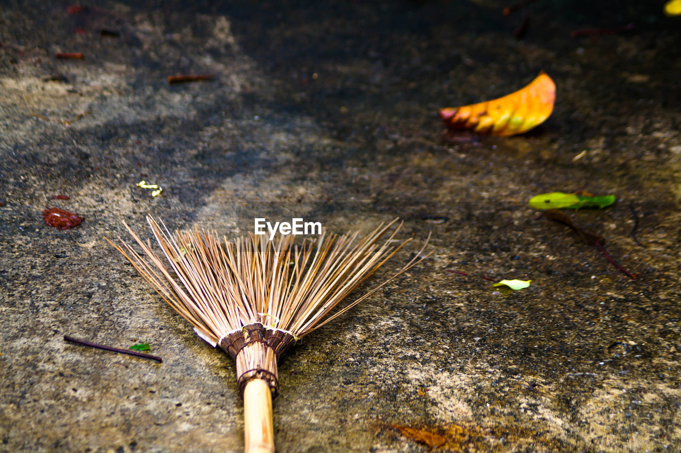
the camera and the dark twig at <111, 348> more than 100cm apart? No
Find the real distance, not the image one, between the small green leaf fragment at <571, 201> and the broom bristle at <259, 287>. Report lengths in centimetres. 49.6cm
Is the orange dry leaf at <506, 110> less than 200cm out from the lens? Yes
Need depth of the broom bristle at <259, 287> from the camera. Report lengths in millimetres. 702mm
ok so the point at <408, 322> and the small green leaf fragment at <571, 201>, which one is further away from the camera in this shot The small green leaf fragment at <571, 201>
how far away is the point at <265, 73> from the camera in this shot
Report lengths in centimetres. 124.6cm
